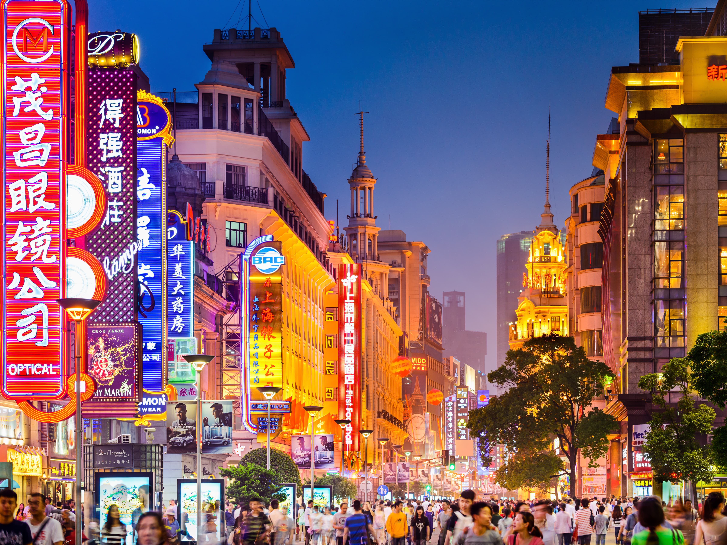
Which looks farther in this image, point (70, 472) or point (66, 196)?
point (70, 472)

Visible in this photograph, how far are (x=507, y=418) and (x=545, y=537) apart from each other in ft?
164

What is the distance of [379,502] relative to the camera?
2881 inches

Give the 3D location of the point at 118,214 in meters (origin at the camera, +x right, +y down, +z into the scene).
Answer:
(-8.20, -1.93, 37.35)

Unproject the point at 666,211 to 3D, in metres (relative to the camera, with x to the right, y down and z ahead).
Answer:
(19.40, -3.92, 70.84)

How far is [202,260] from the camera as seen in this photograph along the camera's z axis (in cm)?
5901

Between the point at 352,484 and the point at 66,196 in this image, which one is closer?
the point at 66,196

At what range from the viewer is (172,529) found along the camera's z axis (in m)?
25.2

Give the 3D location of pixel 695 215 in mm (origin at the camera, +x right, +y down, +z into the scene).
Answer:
(21056, -3628, 70126)

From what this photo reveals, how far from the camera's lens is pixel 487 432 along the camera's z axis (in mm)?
68080

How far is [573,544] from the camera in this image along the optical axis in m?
36.6

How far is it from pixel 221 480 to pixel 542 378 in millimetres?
38263

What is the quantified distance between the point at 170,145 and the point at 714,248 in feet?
118

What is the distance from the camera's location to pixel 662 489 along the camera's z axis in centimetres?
6073

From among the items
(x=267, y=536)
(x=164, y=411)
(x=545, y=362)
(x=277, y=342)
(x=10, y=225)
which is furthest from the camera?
(x=545, y=362)

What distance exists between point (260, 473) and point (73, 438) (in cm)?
960

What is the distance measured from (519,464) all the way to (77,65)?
4205cm

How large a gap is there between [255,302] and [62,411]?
27.5 meters

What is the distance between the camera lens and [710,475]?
54.0 m

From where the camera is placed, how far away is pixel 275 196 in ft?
247

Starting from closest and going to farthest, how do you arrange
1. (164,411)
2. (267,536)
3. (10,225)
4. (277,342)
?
(267,536) < (10,225) < (164,411) < (277,342)

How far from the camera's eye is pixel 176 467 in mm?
51387

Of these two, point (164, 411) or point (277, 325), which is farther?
point (277, 325)
